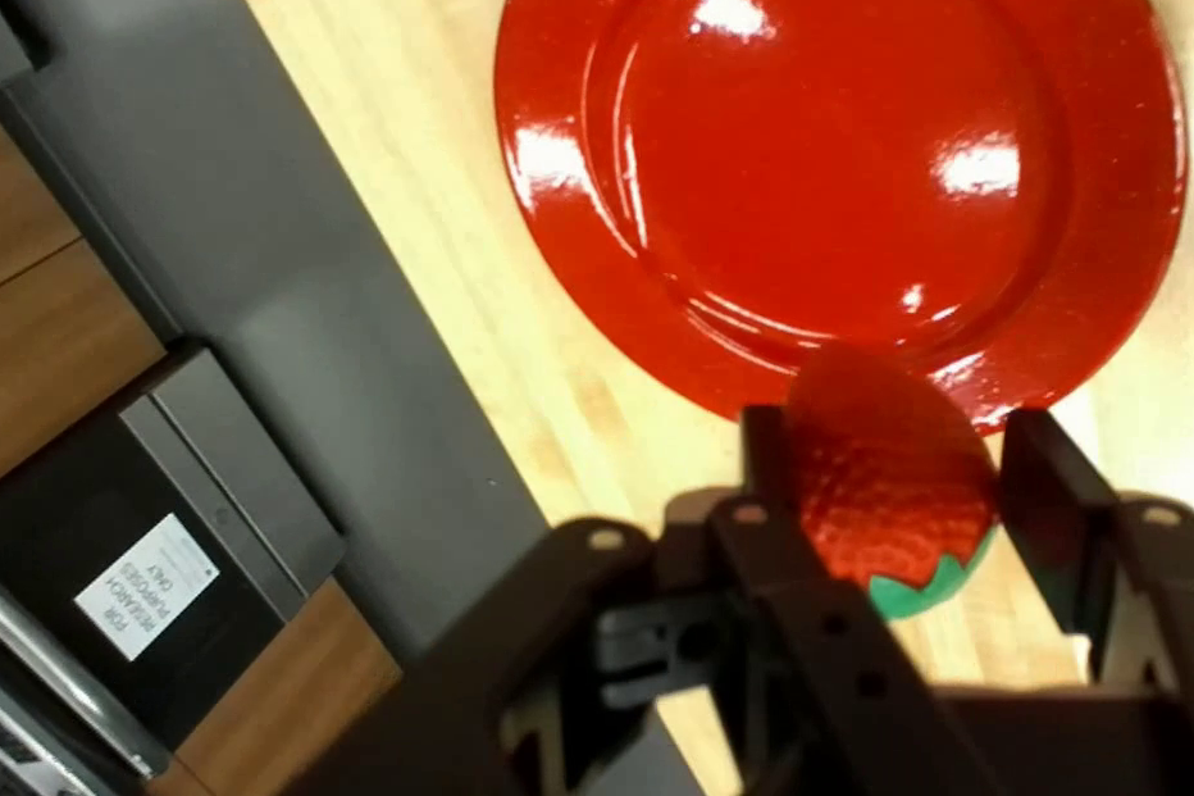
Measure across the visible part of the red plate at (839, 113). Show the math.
Real span ≈ 25.9 cm
Edge pixels: (509, 165), (1185, 165)
Span in the image = 1185 - 509 = 676 px
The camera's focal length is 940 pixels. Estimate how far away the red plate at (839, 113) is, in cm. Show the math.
Depth = focal length · real span / span in the image = 940 · 25.9 / 676 = 36.0 cm
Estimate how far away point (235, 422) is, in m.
2.546
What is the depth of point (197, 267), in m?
2.361
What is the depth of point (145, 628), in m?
2.285
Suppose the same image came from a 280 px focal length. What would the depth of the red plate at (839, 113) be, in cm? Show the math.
Depth = focal length · real span / span in the image = 280 · 25.9 / 676 = 10.7 cm
